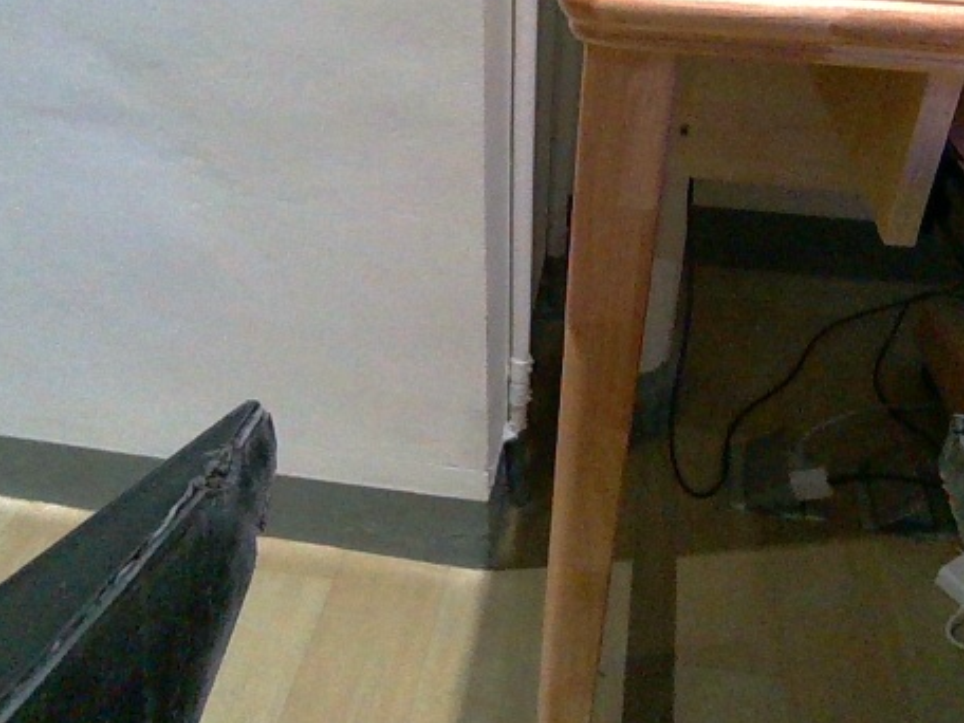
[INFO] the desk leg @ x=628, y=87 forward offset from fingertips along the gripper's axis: 10.1 inches
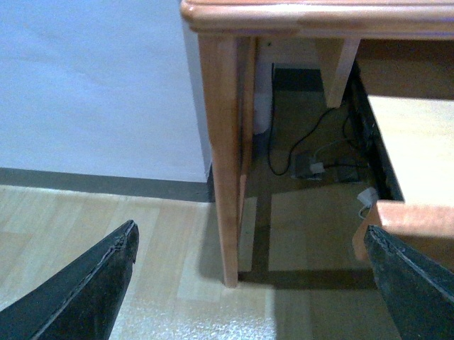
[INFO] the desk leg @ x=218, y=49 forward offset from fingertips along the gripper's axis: 8.6 inches
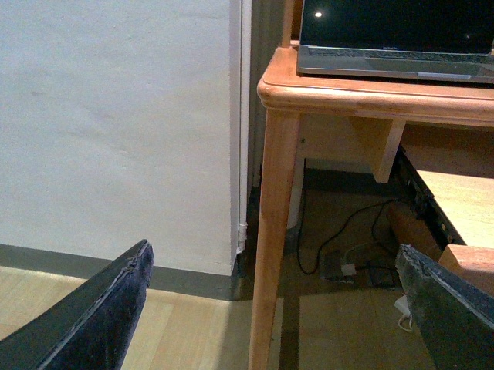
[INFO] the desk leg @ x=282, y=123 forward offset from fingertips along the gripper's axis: 10.1 inches
